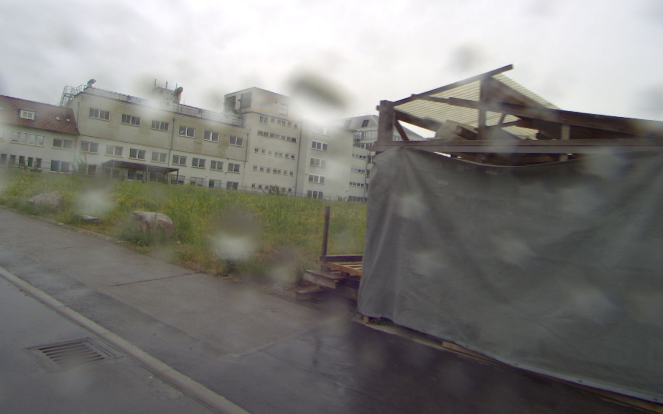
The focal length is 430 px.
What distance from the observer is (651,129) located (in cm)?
357

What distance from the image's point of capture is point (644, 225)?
3548 mm

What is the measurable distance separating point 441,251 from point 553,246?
3.35 ft

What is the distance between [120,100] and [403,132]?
2781 inches

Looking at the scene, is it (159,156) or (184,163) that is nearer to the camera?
(159,156)

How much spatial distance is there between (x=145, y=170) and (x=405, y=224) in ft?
224

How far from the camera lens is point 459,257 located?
174 inches

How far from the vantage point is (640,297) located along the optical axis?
3560mm

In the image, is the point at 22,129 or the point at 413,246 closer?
the point at 413,246

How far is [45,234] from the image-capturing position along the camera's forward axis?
8675mm

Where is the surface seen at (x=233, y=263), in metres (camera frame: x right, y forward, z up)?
(-1.47, 6.36, -0.82)

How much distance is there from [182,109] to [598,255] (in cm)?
7587

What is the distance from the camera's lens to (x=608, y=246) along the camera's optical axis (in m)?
3.72

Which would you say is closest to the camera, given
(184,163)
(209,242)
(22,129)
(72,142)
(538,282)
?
(538,282)

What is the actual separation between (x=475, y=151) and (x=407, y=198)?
0.84 meters

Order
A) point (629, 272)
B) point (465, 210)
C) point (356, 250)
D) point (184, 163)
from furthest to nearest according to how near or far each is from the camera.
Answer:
1. point (184, 163)
2. point (356, 250)
3. point (465, 210)
4. point (629, 272)

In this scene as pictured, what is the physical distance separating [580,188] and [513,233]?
0.65m

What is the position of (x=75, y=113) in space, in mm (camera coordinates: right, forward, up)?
(-38371, 61488, 13482)

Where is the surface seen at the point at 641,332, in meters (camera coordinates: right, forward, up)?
(2.39, 3.55, -0.94)

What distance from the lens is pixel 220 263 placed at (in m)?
6.76

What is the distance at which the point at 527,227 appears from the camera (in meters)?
4.07

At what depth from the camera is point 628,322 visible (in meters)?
3.60

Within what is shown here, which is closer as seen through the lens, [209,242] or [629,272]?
[629,272]
